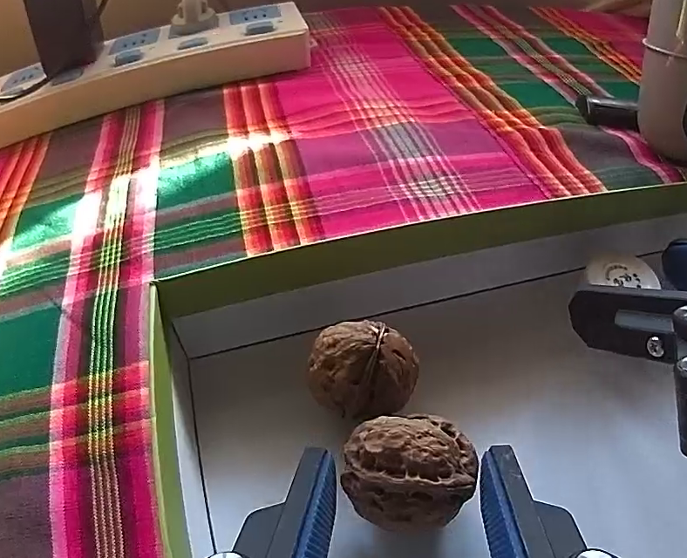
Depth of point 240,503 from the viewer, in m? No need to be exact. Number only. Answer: 0.13
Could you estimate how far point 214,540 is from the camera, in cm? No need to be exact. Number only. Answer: 12
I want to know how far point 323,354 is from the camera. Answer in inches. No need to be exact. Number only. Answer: 5
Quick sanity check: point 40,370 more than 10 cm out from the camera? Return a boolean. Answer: True
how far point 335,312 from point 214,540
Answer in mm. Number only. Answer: 76
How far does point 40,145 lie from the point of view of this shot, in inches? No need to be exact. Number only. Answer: 11
